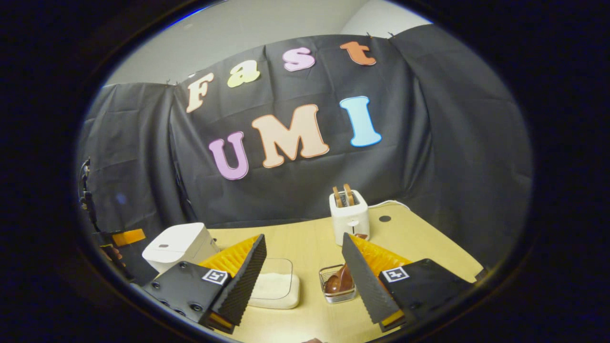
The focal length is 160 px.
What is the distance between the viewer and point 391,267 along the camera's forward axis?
0.075 metres

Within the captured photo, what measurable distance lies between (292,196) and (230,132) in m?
0.571

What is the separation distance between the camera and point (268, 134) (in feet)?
2.579

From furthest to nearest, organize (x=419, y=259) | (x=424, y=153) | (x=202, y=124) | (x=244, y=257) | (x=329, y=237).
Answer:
1. (x=202, y=124)
2. (x=424, y=153)
3. (x=329, y=237)
4. (x=419, y=259)
5. (x=244, y=257)

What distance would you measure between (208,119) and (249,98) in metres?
0.327

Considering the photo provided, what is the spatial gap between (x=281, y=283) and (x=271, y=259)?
16.3 cm

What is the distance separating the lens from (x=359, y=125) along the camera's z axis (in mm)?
737

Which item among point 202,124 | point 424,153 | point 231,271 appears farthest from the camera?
point 202,124

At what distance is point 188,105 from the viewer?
781 mm

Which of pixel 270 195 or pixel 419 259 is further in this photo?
pixel 270 195

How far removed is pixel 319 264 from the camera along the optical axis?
1.415ft

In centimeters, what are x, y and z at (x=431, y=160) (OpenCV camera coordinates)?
(72.3, -9.6, 65.2)

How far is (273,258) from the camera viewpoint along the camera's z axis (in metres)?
0.498

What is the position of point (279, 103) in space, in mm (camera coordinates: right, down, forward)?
(-139, -447, 754)

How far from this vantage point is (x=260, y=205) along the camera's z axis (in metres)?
0.889

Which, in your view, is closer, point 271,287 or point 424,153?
point 271,287

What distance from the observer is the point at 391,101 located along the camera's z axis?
66.7cm

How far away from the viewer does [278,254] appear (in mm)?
523

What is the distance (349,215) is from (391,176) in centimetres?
43.8

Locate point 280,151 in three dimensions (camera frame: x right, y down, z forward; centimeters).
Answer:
(-13.0, -14.2, 80.6)

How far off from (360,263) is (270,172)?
790 millimetres

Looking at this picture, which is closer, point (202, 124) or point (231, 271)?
point (231, 271)

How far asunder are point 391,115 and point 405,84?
301 millimetres
